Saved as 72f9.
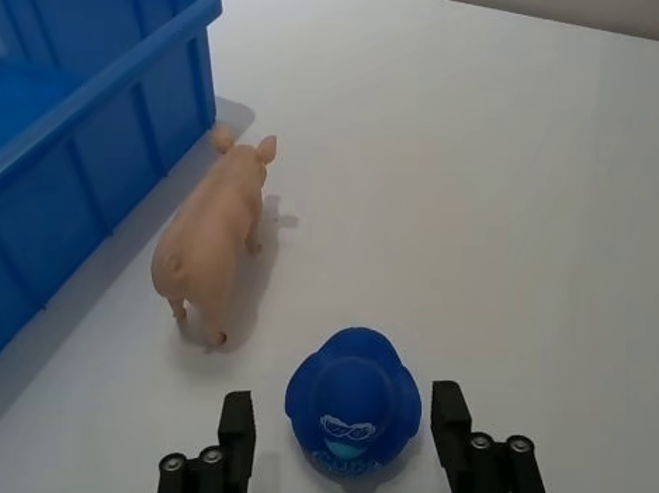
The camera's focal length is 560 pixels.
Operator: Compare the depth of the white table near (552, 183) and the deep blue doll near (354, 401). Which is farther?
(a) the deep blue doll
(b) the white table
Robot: (b) the white table
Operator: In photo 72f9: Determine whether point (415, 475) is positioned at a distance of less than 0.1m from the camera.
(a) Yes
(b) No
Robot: (b) No
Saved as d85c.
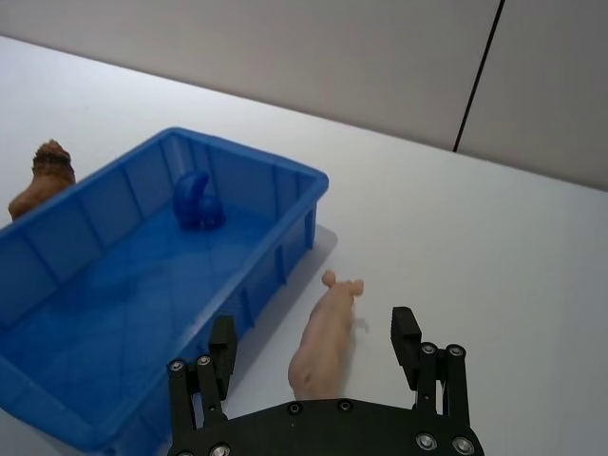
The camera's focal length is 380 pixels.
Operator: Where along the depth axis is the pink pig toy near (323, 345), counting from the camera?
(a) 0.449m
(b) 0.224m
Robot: (b) 0.224m
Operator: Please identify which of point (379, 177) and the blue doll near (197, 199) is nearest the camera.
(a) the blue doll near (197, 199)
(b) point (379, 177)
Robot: (a) the blue doll near (197, 199)
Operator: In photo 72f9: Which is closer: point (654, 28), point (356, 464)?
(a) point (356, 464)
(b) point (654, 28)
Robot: (a) point (356, 464)
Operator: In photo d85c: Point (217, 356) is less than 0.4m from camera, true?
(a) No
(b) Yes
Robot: (b) Yes
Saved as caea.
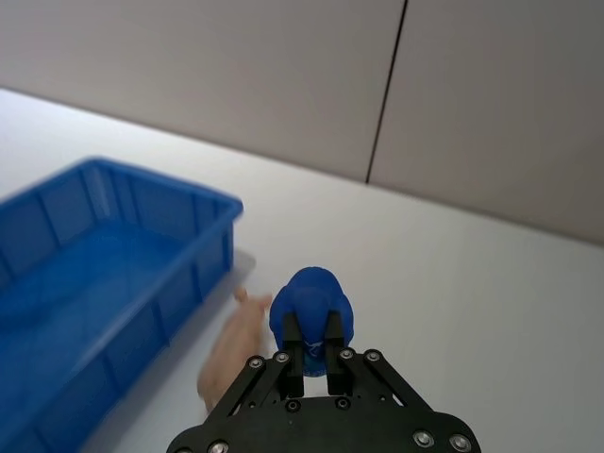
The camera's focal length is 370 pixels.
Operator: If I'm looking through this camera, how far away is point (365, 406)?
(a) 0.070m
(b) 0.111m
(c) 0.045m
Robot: (b) 0.111m
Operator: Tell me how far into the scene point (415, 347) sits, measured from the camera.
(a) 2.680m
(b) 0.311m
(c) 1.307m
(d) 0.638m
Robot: (b) 0.311m
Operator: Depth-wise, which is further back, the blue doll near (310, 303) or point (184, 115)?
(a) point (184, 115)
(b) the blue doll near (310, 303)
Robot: (a) point (184, 115)
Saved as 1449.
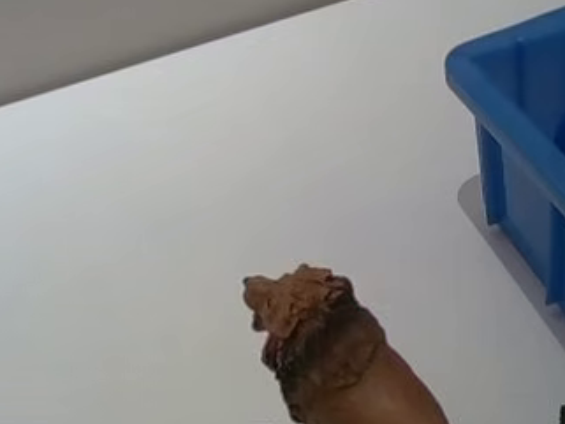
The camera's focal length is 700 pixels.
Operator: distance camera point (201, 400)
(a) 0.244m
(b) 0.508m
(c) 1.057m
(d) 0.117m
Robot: (a) 0.244m
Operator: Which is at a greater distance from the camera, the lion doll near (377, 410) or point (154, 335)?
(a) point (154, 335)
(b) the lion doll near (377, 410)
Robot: (a) point (154, 335)
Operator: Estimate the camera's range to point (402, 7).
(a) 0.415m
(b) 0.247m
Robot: (a) 0.415m
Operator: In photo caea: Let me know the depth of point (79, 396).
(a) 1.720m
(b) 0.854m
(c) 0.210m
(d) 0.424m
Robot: (c) 0.210m
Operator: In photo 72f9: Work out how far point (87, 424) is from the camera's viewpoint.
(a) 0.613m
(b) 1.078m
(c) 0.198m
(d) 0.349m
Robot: (c) 0.198m
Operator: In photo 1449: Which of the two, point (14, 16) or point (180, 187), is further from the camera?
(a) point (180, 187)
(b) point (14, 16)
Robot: (b) point (14, 16)
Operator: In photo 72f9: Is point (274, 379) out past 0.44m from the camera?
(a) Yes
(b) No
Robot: (b) No
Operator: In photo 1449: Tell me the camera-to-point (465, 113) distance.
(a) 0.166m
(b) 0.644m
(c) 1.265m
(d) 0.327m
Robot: (d) 0.327m
